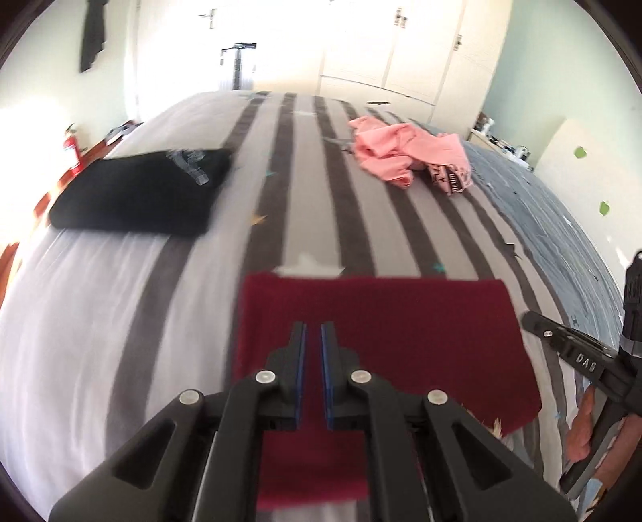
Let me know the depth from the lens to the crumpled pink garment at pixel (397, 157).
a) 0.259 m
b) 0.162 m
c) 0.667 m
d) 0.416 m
d
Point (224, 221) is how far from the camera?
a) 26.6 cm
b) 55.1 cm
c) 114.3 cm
a
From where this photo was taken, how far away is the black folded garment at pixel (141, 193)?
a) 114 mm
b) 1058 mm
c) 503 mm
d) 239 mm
d
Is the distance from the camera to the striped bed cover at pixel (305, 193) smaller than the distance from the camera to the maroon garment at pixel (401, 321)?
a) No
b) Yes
a
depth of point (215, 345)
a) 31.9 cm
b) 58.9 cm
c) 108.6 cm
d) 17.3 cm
d
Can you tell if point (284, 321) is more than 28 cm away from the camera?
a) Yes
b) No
b
